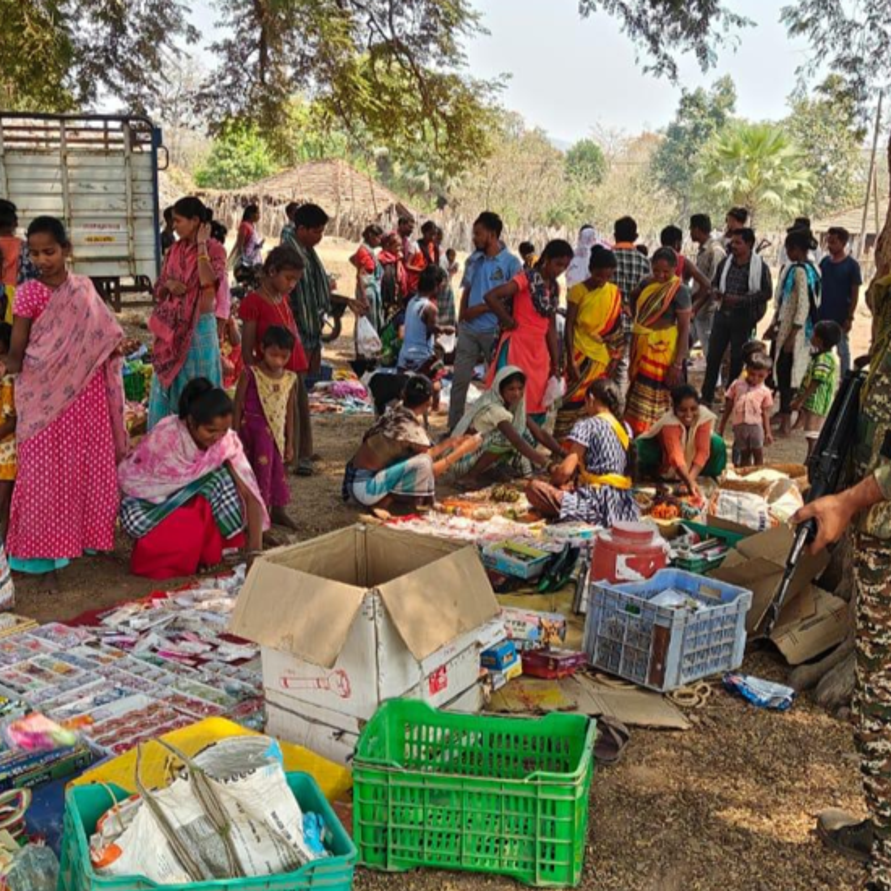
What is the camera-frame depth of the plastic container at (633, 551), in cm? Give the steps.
Opposite edges: (590, 555), (667, 555)
Physical span across the view ~ 33.9 cm
Span in pixels = 667 - 590 = 77 px
Focal length ~ 1040 px
Distance from the camera = focal length * physical span / span in pixels = 1040 * 33.9 / 77 = 457.9 cm
